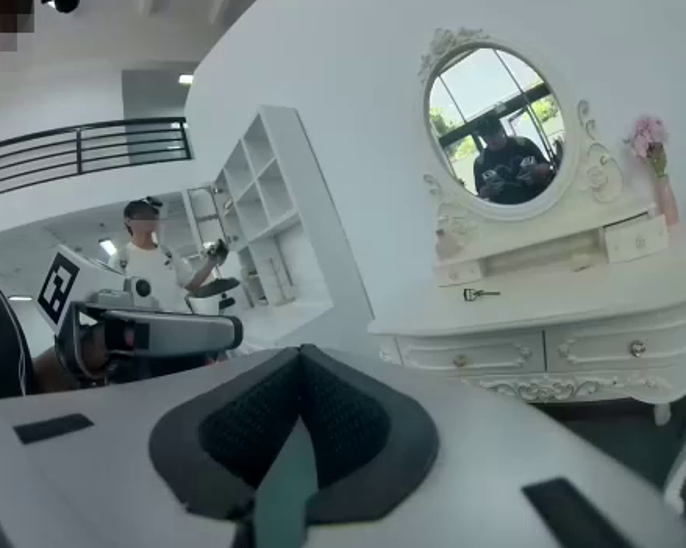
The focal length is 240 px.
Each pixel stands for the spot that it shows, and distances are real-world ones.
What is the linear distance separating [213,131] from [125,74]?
113.17 inches

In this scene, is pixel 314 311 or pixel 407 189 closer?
pixel 407 189

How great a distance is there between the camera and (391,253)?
45.89 inches

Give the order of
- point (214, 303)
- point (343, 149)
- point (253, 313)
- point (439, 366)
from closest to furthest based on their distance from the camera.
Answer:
1. point (439, 366)
2. point (343, 149)
3. point (253, 313)
4. point (214, 303)

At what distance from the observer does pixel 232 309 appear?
6.775 feet

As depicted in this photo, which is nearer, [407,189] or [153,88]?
[407,189]

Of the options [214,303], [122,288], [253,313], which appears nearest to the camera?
[122,288]

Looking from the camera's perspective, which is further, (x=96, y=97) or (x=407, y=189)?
(x=96, y=97)

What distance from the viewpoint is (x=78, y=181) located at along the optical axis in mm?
1690

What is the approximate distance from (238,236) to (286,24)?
1605mm

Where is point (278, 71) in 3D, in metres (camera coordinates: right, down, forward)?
(-0.383, -1.361, 1.190)

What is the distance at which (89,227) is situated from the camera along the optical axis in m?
2.266

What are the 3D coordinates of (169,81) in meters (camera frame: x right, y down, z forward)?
(-2.980, -3.364, 2.592)

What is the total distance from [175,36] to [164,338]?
5.669 metres

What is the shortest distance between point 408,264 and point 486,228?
39.0 centimetres

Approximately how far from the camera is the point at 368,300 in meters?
1.378

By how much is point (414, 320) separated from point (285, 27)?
1.842m

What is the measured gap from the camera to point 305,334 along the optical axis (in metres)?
1.074

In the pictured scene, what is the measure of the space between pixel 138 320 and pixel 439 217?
3.207 ft

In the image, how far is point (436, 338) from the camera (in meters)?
0.630

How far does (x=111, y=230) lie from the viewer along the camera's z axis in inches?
102.21

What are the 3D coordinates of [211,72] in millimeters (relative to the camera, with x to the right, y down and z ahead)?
(-1379, -2209, 1750)

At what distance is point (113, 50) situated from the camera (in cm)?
169.4
